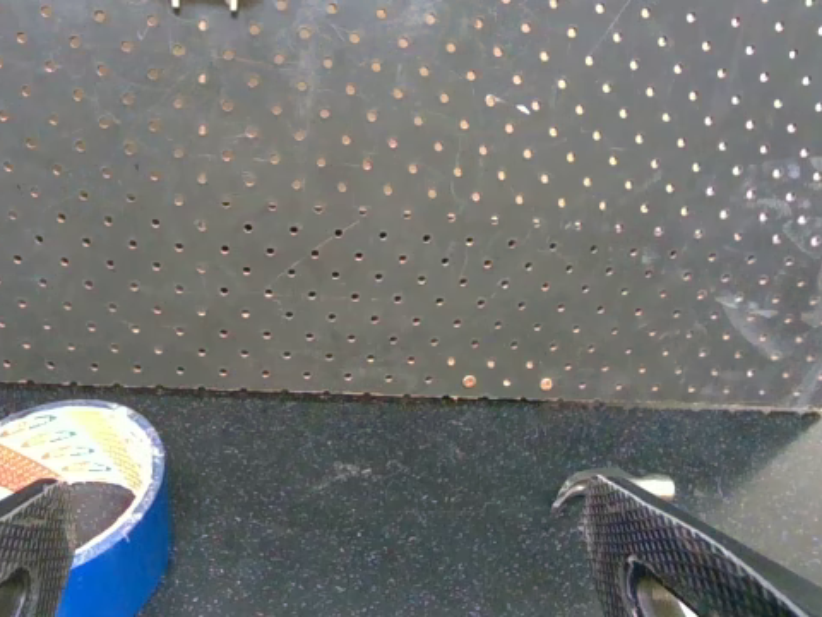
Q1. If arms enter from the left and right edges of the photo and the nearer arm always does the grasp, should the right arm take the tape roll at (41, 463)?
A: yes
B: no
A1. B

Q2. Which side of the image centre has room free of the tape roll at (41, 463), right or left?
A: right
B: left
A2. A

